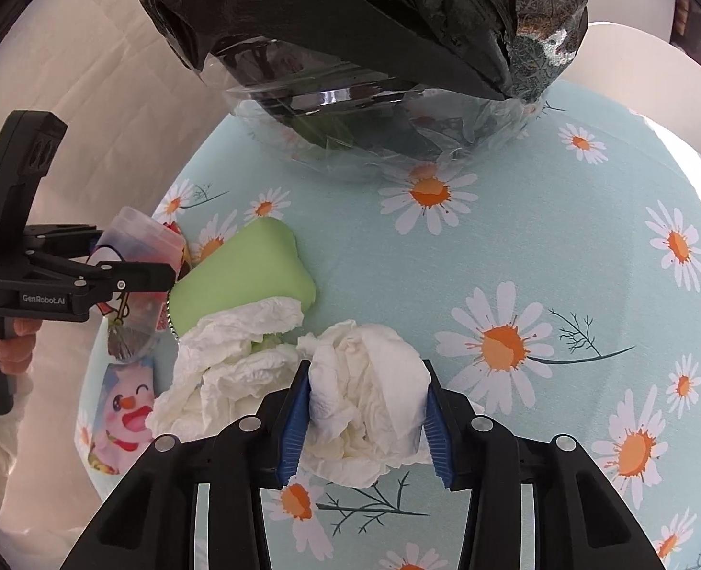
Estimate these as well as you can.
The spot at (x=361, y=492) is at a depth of 0.12 metres.
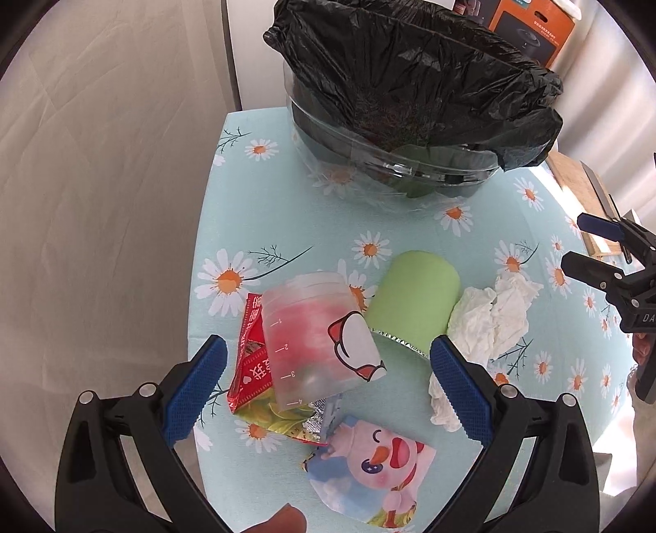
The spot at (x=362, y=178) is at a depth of 0.22 metres.
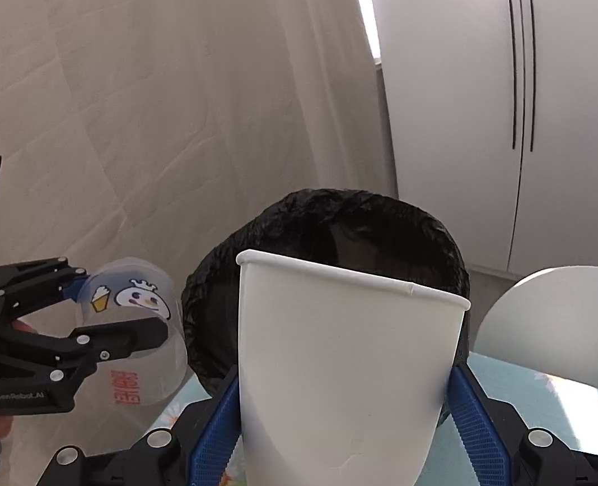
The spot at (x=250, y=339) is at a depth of 0.09 metres.
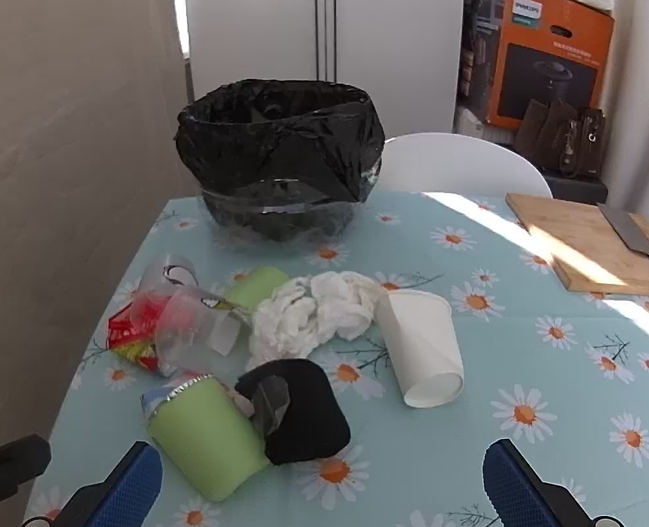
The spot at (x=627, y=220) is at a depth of 0.61 metres.
